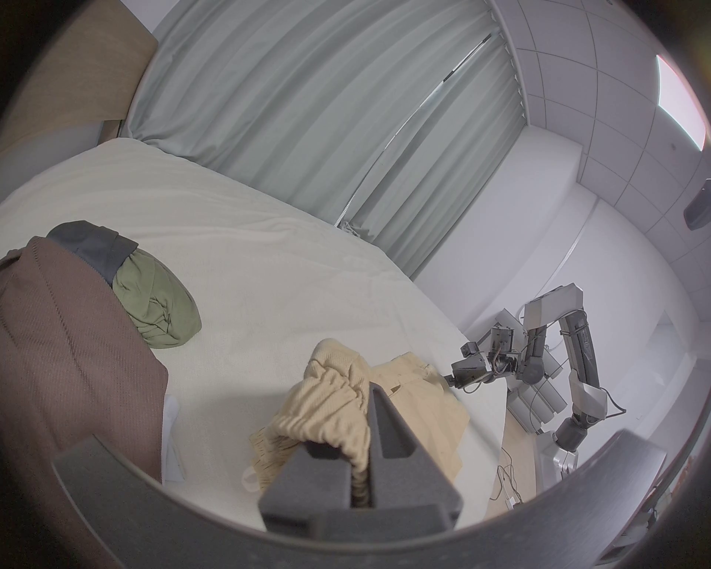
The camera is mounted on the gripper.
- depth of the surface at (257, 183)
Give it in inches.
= 37.0
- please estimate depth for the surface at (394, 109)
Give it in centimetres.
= 95.9
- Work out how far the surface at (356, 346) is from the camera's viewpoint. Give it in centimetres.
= 39.0
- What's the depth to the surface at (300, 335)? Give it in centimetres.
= 32.0
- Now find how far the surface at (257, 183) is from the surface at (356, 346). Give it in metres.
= 1.054
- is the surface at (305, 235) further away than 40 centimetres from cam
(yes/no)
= Yes.
